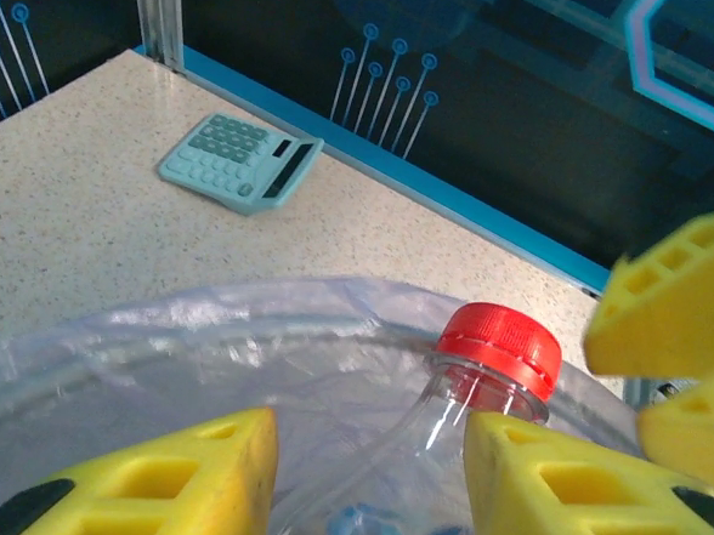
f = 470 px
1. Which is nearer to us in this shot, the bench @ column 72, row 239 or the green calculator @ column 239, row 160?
The bench
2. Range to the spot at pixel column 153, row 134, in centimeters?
About 52.7 centimeters
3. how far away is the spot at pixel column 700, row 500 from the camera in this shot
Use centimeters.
About 5.9 centimeters
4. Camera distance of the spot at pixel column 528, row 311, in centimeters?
About 52.1 centimeters
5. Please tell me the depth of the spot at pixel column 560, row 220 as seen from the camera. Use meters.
About 0.580 meters
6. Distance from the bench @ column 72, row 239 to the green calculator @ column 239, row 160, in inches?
About 7.0 inches
